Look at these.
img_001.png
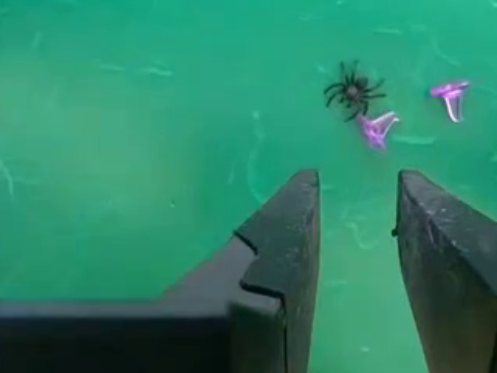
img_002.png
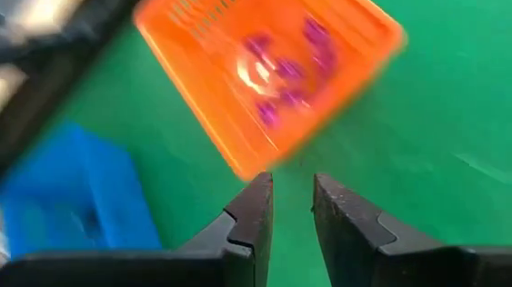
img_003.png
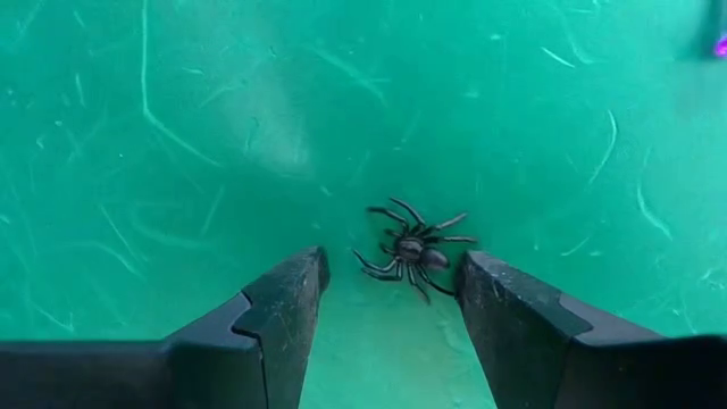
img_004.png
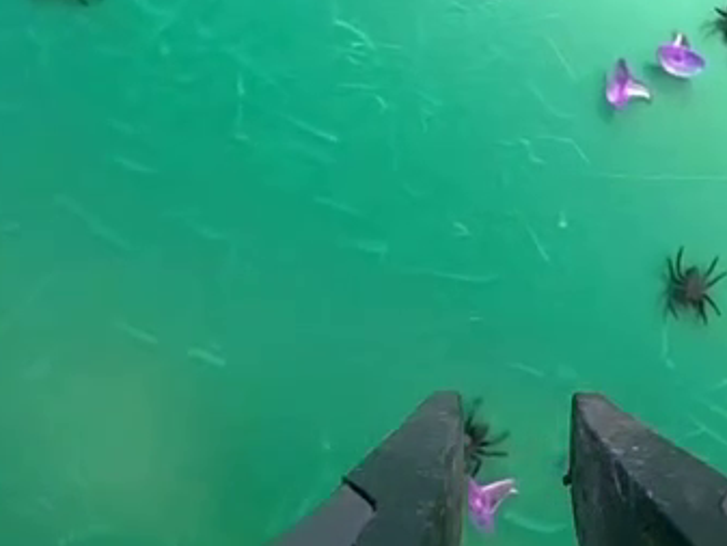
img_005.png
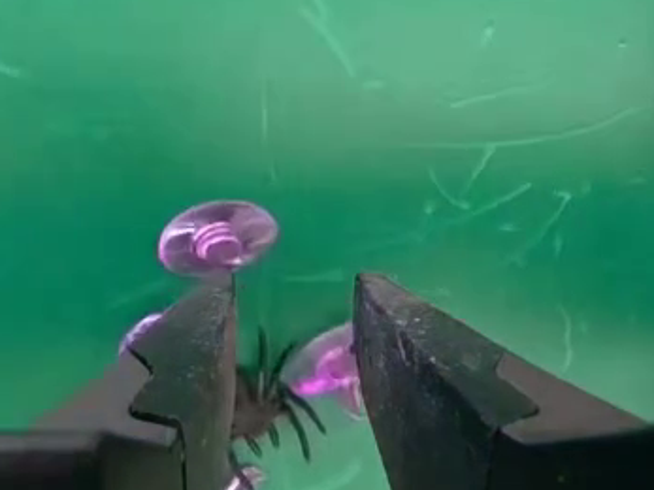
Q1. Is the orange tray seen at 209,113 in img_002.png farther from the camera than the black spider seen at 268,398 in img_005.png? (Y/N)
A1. Y

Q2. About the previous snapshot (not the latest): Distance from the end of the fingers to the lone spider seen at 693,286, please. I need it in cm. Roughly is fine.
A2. about 23cm

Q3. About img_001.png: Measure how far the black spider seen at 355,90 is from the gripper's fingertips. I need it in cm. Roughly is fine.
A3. about 17cm

